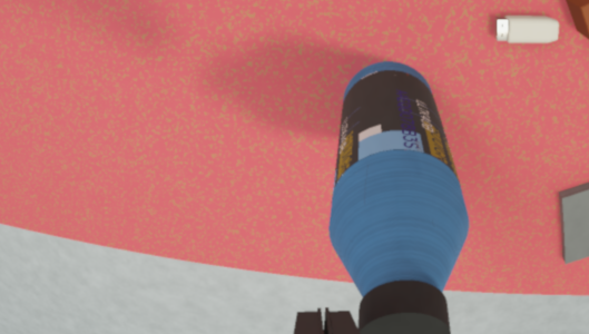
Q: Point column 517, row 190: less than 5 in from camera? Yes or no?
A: no
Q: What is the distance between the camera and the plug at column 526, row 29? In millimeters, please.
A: Estimated at 214 mm.
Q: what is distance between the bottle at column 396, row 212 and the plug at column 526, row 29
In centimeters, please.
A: Straight line: 15.0 cm.
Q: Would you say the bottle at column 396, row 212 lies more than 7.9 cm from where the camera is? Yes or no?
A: yes
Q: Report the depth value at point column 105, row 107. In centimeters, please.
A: The camera is 29.7 cm from point column 105, row 107.
